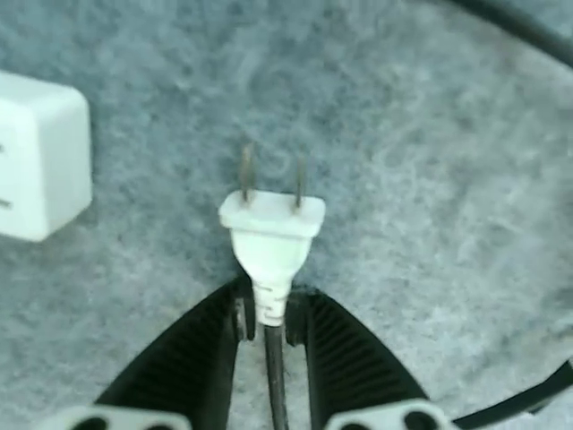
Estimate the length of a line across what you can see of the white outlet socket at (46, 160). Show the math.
Physical span ≈ 2.9 cm
Endpoints: (46, 82), (46, 237)
Span in pixels = 237 - 82 = 155 px
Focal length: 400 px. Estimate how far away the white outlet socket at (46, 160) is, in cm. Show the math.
Depth = focal length × physical span / span in pixels = 400 × 2.9 / 155 = 7.5 cm
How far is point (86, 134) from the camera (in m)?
0.083
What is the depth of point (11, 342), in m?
0.119
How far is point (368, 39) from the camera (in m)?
0.076
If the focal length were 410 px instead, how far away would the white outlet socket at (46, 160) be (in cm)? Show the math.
Depth = focal length × physical span / span in pixels = 410 × 2.9 / 155 = 7.7 cm
